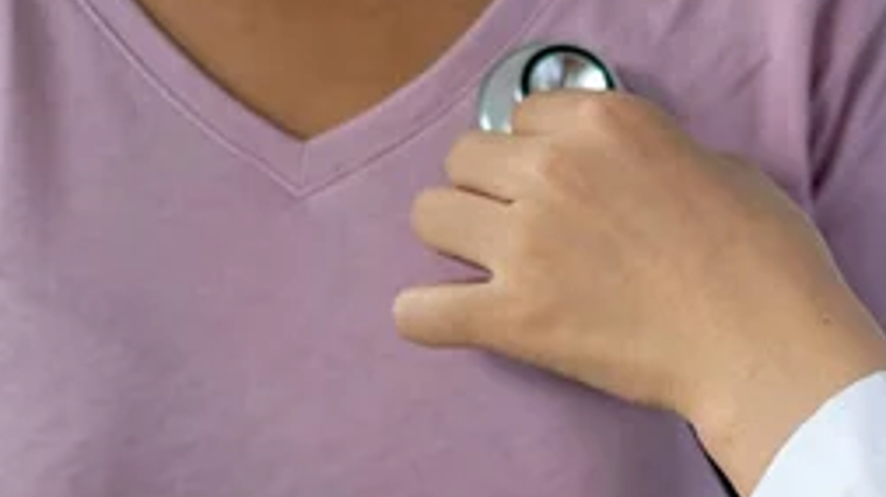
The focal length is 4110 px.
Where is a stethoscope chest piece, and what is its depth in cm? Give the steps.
Pixel: (541, 78)
Opposite edges: (478, 103), (604, 61)
Span in the image = √((604 − 478)² + (103 − 61)²) = 133 px
True span ≈ 4.5 cm
Distance = focal length × true span ÷ span in the image = 4110 × 4.5 ÷ 133 = 139.1 cm
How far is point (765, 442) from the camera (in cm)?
121.1
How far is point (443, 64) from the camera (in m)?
1.42
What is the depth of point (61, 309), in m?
1.38
